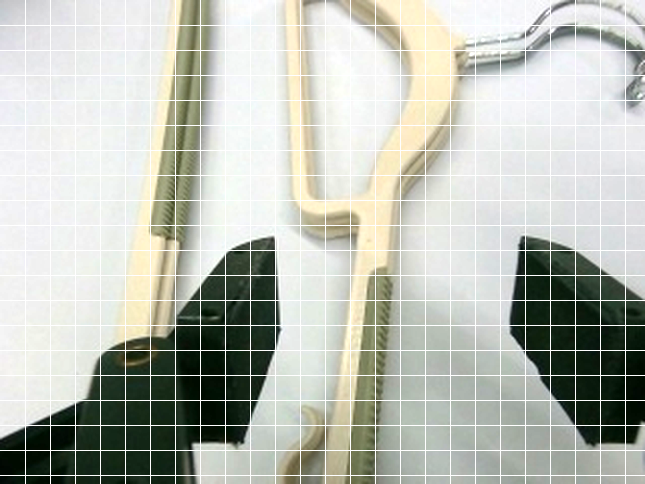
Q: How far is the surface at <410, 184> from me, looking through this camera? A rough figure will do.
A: 164 mm.
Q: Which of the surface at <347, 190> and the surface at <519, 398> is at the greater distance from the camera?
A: The surface at <347, 190>.
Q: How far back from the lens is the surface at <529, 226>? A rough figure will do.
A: 149 mm.
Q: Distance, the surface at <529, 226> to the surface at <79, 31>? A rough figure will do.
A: 260 mm.
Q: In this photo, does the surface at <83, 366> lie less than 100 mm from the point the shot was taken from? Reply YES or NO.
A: NO.
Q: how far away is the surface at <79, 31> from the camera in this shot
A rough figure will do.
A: 256 mm.
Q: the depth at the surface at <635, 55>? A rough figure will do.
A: 183 mm.
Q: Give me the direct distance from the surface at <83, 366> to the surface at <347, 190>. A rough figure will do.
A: 109 mm.
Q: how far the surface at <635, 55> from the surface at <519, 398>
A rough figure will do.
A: 164 mm.
